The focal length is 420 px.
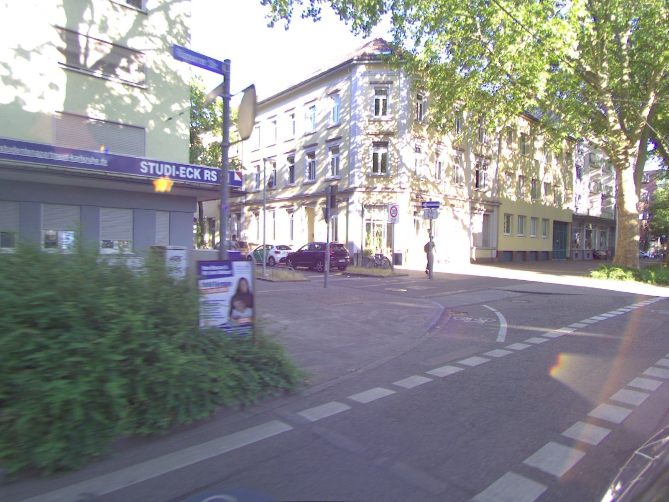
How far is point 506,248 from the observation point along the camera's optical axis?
3520cm

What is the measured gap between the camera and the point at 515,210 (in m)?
36.1

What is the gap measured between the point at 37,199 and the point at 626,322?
54.2ft

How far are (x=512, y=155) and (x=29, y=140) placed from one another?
3395 cm

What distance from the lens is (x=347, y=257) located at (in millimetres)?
23015

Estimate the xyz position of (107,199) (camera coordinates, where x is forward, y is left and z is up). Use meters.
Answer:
(14.49, 8.13, 1.76)

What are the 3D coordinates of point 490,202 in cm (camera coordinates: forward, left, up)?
(3340, -1226, 366)

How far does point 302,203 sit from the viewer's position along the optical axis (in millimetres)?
30347

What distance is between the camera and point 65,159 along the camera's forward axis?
12.4 metres

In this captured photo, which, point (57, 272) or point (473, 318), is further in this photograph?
point (473, 318)

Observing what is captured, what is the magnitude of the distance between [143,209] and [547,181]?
38839 millimetres

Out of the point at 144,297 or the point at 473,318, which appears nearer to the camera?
the point at 144,297

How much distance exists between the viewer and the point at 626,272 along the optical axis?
20823 mm

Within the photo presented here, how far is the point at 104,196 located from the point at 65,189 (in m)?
1.22

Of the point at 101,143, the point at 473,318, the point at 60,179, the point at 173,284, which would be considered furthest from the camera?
the point at 101,143

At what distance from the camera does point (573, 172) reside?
148ft

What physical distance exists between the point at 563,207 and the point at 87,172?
43424mm

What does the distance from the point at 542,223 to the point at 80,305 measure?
42476 millimetres

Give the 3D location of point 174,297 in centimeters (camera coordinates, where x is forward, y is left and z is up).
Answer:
(414, 162, -46)

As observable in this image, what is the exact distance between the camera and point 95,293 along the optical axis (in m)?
3.93

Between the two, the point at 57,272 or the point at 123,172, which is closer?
the point at 57,272

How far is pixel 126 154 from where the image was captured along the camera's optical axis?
44.8 ft

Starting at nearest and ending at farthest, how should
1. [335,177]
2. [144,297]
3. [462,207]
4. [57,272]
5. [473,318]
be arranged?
[57,272] < [144,297] < [473,318] < [335,177] < [462,207]
